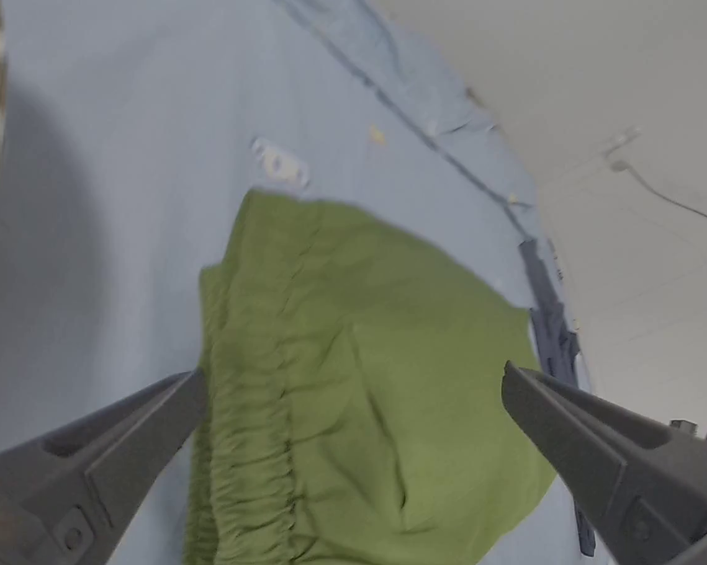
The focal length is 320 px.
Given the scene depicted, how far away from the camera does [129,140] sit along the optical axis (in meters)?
0.14

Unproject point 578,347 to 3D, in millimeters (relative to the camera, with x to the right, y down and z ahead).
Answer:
(595, 194, 764)

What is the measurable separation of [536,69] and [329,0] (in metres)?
1.54

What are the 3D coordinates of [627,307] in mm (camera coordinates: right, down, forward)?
(905, 122, 882)

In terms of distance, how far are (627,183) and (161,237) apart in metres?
1.46

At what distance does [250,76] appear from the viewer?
0.23 m

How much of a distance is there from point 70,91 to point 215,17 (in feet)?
0.58

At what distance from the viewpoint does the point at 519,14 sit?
41.02 inches

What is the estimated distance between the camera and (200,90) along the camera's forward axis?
0.19m

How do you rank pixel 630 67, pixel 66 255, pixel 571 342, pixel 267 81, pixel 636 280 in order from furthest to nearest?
pixel 630 67 → pixel 636 280 → pixel 571 342 → pixel 267 81 → pixel 66 255

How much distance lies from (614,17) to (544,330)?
1651mm

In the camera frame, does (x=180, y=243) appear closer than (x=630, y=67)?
Yes

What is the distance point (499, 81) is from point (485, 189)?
3.946 feet

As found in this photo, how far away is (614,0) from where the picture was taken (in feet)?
2.84

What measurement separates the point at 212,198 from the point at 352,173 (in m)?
0.15

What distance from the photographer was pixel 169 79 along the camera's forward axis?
16.8 centimetres

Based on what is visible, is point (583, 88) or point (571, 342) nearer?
point (571, 342)

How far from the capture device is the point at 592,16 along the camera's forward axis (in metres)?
0.97

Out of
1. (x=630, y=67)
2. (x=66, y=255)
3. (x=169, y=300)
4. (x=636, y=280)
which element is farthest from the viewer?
(x=630, y=67)

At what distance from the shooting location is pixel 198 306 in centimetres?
15.0

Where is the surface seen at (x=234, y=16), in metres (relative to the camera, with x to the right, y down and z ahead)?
(-0.122, -0.258, 0.238)

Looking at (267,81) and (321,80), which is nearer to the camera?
(267,81)

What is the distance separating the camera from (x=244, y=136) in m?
0.21
